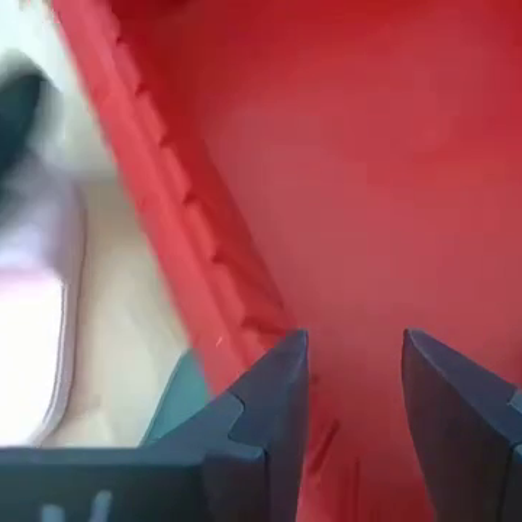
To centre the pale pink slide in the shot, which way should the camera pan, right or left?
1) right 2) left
2) left
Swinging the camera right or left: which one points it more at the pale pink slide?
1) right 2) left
2) left
